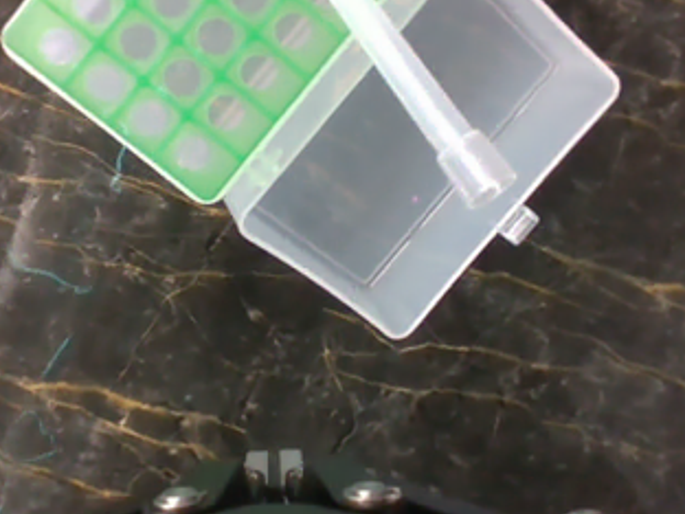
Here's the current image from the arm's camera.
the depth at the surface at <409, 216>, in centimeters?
Roughly 43.4 cm from the viewpoint.

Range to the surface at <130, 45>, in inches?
11.9 in or so.

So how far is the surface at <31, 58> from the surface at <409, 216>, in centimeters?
Around 18.8 cm, point to point.

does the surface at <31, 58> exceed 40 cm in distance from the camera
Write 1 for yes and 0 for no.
0

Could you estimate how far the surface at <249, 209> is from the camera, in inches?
I'd estimate 13.3 in.

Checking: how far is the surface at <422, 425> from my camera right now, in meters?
Maybe 0.491 m.

